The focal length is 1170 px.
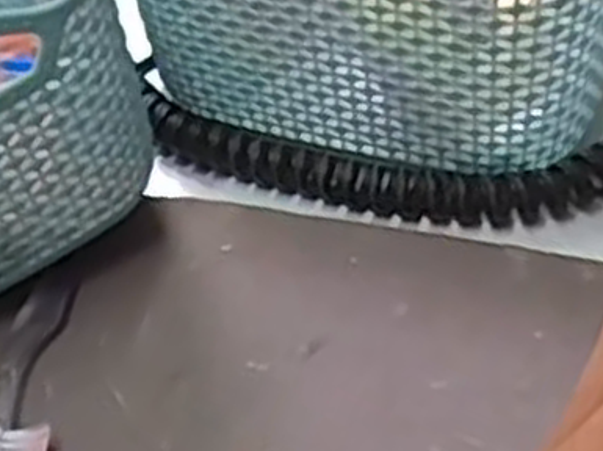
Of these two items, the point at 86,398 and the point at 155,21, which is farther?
the point at 155,21

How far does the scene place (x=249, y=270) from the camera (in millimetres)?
361

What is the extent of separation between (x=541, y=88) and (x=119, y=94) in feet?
0.406

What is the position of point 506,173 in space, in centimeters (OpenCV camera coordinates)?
(6.4, -1.6, 37.1)

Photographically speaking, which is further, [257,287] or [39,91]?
[257,287]

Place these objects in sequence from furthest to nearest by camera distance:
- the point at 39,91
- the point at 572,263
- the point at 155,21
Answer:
the point at 155,21
the point at 572,263
the point at 39,91

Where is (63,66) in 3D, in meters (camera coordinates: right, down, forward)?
(-0.065, -0.043, 0.314)

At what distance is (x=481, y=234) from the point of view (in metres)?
0.369

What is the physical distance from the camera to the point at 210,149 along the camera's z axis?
39.5 cm

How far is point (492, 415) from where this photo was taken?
31.4 centimetres

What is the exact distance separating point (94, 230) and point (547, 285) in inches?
5.32

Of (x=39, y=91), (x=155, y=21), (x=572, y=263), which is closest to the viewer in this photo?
(x=39, y=91)

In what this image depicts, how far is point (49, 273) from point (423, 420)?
0.123 m

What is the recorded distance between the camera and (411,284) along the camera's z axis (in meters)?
0.352

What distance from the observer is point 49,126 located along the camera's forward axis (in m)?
0.321

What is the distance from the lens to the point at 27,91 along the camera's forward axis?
0.310m

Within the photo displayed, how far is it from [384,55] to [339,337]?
86mm

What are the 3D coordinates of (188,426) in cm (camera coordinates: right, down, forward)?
(-3.1, 5.5, 31.9)

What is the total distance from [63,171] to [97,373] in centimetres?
5.9

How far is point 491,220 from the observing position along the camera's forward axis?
1.208 ft

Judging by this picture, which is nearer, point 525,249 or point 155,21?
point 525,249

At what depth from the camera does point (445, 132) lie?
36.7cm

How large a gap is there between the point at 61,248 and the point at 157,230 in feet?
0.130
